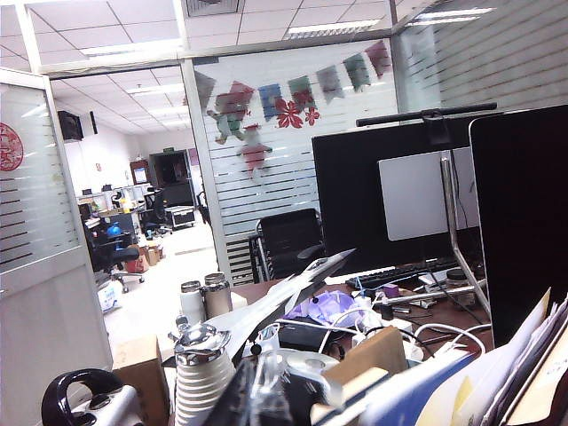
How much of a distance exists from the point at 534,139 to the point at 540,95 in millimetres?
1794

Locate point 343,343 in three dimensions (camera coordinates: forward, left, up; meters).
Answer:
(0.970, -0.129, -0.317)

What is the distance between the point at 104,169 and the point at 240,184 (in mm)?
3108

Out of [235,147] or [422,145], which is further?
[235,147]

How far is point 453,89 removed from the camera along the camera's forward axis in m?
2.571

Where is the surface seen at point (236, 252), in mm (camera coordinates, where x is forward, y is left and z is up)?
(2767, 362, -280)

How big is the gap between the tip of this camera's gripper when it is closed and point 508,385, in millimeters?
261

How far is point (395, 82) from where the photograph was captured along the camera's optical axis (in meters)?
2.971

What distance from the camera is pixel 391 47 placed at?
294.0cm

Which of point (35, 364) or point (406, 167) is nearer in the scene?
point (406, 167)

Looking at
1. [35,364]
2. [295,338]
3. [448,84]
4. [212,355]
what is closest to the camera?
[212,355]

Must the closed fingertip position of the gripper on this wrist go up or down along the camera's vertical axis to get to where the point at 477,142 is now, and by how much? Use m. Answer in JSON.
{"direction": "up", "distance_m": 0.138}

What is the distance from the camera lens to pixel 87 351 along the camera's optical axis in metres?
2.395

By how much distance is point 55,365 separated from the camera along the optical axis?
214.4cm

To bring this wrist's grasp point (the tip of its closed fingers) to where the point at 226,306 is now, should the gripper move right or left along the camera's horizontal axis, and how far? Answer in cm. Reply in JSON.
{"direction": "left", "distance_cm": 15.9}

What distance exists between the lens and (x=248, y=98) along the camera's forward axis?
8.995 ft

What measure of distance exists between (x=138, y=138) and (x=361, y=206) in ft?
15.404

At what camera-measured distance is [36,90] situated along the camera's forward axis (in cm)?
238.6

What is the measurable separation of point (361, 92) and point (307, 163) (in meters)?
0.651

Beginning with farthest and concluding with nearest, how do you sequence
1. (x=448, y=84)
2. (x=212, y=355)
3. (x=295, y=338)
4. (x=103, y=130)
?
(x=103, y=130) → (x=448, y=84) → (x=295, y=338) → (x=212, y=355)

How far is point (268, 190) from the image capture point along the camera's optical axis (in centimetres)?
281.0

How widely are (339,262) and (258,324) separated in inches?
8.08

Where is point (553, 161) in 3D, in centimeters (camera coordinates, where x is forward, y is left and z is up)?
(60.2, -39.2, 7.4)

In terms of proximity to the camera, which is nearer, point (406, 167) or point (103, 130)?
point (406, 167)

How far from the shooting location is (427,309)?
114.0cm

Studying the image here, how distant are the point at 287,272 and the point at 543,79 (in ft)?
5.771

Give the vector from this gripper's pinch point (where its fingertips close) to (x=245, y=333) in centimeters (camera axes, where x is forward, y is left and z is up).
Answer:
(66.1, 7.3, -19.0)
